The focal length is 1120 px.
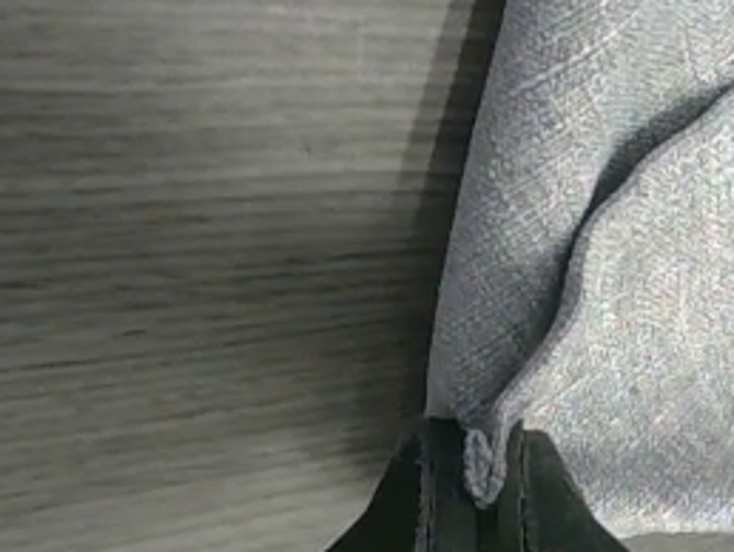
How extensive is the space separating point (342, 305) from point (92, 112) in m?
0.042

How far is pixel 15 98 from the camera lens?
0.384 feet

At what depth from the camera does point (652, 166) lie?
0.159m

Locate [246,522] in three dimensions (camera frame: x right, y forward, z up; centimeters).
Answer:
(-1.6, 15.5, -3.4)

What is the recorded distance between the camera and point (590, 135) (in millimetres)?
150

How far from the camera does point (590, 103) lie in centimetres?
14.8

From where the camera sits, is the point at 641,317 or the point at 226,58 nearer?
the point at 226,58

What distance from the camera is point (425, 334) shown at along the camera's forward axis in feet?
0.512

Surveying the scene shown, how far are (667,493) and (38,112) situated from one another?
12.0 centimetres

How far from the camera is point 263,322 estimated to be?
0.143 meters

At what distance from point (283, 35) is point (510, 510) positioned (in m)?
0.058

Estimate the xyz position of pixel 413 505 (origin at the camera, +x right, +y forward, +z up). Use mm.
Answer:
(5, 106, -22)

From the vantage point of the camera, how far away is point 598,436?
0.174 meters

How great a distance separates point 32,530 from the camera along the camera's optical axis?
0.140m

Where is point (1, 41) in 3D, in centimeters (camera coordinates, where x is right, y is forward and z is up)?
(-3.5, 11.4, 2.3)

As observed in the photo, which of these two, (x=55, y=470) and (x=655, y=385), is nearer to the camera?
(x=55, y=470)

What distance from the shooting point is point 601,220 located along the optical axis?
0.157 metres

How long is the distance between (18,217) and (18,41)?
0.019 m

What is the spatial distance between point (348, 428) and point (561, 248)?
0.039 m

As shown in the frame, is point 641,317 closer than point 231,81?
No
